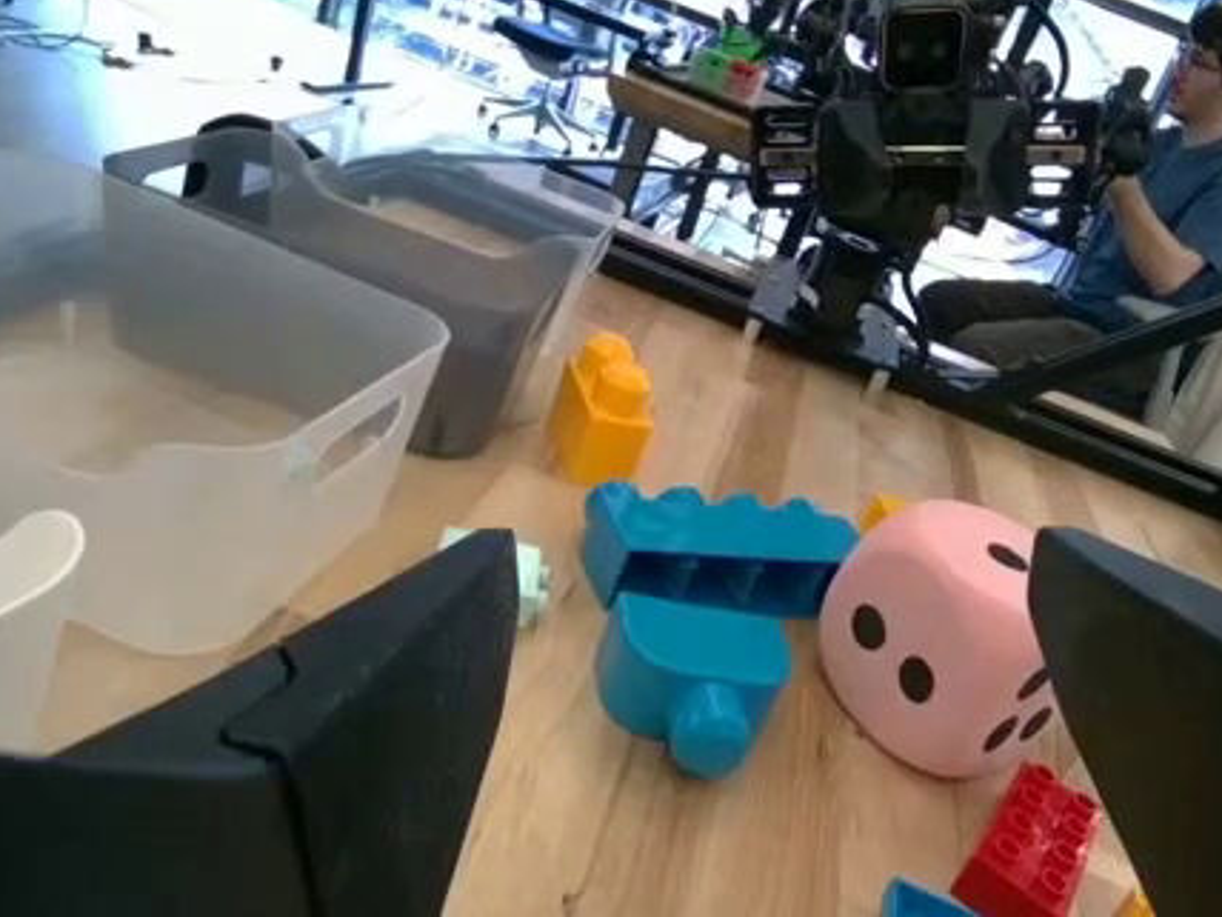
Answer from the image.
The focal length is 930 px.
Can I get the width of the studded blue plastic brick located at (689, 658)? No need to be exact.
6 cm
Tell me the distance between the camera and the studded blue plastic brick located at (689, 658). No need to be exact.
32 cm
